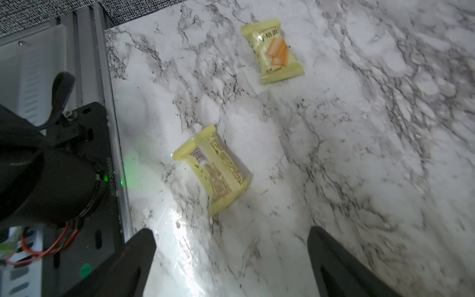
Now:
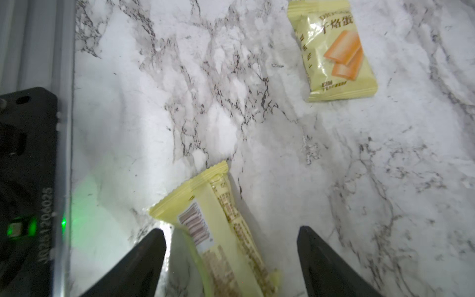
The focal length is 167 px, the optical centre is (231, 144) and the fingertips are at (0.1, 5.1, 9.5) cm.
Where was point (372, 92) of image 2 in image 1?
[301, 71]
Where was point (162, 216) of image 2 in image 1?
[179, 157]
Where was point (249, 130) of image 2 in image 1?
[226, 107]
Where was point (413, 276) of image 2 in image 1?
[332, 171]
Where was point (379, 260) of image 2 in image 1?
[311, 166]
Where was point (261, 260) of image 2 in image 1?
[236, 167]
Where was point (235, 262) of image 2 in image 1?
[222, 169]
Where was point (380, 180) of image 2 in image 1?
[310, 122]
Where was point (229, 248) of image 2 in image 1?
[218, 163]
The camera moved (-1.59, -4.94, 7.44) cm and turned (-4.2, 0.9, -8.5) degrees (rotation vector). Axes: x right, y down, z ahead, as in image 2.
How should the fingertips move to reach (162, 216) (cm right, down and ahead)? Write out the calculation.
Match in image 1: (179, 157)
Lens distortion: small
With the camera's turn undone = (179, 157) rotated by (4.2, -0.9, 8.5) degrees = (176, 137)
Disparity in y = 137 − 216 = -79 px
Pixels from centre = 137 − 144 = -7 px
Depth = (focal length × move down − pixels from centre × move ahead) / disparity = (167 × (-4.94) − (-7) × 7.44) / (-79) = (-824.98 − (-52.08)) / (-79) = -772.9 / (-79) = 9.8 cm
Right of the camera ≈ -4.0 cm
Down from the camera ≈ 4.0 cm
From the fingertips = (right, down, depth) − fingertips = (-4.0, 4.0, 9.8) − (0.1, 5.1, 9.5) = (-4.1, -1.1, 0.3) cm
If I closed now, would that point be between the fingertips? maybe
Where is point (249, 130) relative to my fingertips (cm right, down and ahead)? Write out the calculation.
Match in image 1: (226, 107)
Lens distortion: small, but non-square pixels can throw off triangulation
Depth by eye ≈ 13.5 cm
Right of the camera = (x − centre x) × depth / focal length = (249 − 231) × 13.5 / 167 = 1.5 cm
Down from the camera = (y − centre y) × depth / focal length = (130 − 144) × 13.5 / 167 = -1.1 cm
From the fingertips = (right, down, depth) − fingertips = (1.5, -1.1, 13.5) − (0.1, 5.1, 9.5) = (1.4, -6.2, 4.0) cm
If I closed now, would that point be between the fingertips? no
